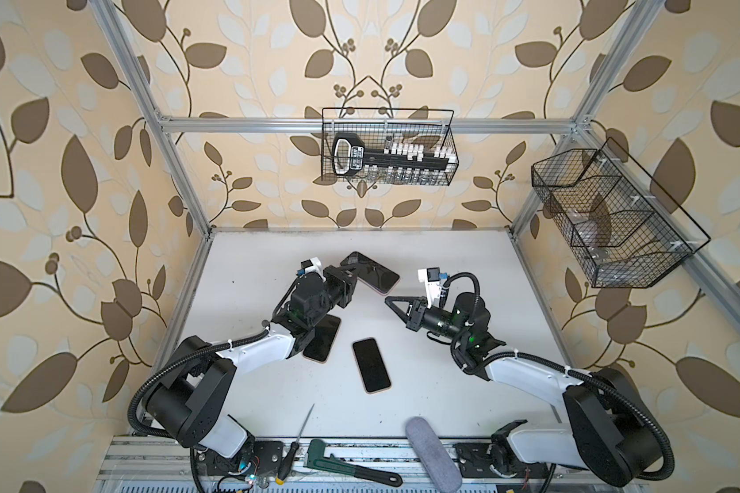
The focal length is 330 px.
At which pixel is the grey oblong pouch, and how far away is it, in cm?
(431, 449), 73.3 cm
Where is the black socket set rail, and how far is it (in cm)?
(350, 156), 85.1 cm
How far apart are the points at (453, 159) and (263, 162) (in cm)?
57.9
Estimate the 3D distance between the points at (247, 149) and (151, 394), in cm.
76.9
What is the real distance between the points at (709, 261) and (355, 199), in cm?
87.2
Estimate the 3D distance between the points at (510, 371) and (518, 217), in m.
0.801
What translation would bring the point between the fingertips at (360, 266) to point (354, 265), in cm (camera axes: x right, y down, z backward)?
-1.5, -0.1, 1.1
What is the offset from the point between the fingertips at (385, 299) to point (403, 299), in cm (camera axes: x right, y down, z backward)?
3.9, -0.3, 3.5
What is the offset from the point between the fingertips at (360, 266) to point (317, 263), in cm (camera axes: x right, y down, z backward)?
-10.8, -0.8, 1.1
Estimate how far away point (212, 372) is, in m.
0.455
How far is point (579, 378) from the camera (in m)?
0.477
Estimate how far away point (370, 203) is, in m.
1.177
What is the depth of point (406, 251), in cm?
119.2
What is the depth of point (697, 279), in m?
0.597
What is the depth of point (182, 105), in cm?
91.5
